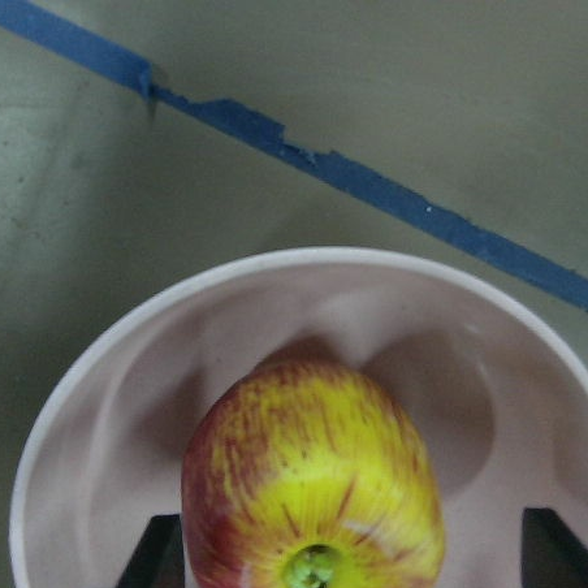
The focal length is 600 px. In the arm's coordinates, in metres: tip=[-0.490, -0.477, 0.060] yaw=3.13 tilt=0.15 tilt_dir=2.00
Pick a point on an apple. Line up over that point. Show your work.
Apple: at (314, 517)
Going straight down, the gripper lands at: (348, 530)
Offset right in the image ≈ -0.011 m
Offset up in the image ≈ 0.014 m
Image right, in the arm's axes = (cos(yaw), sin(yaw)) = (cos(3.13), sin(3.13)) = (-1.000, 0.012)
Image up, in the arm's axes = (-sin(yaw), cos(yaw)) = (-0.012, -1.000)
Move = offset right · image right + offset up · image up = -0.011 · (-1.000, 0.012) + 0.014 · (-0.012, -1.000) = (0.011, -0.014) m
Target = tip + move = (-0.490, -0.477) + (0.011, -0.014) = (-0.479, -0.491) m
Length of the move = √(0.011² + (-0.014)²) = 0.018 m
Lined up before moving (within 0.02 m)? 0.018 < 0.02, so yes
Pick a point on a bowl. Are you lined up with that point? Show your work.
Bowl: at (510, 413)
Going straight down, the gripper lands at: (348, 530)
Offset right in the image ≈ 0.053 m
Offset up in the image ≈ 0.021 m
Image right, in the arm's axes = (cos(yaw), sin(yaw)) = (cos(3.13), sin(3.13)) = (-1.000, 0.012)
Image up, in the arm's axes = (-sin(yaw), cos(yaw)) = (-0.012, -1.000)
Move = offset right · image right + offset up · image up = 0.053 · (-1.000, 0.012) + 0.021 · (-0.012, -1.000) = (-0.053, -0.020) m
Target = tip + move = (-0.490, -0.477) + (-0.053, -0.020) = (-0.543, -0.497) m
Length of the move = √((-0.053)² + (-0.020)²) = 0.057 m
Lined up (within 0.02 m)? 0.057 ≥ 0.02, so no
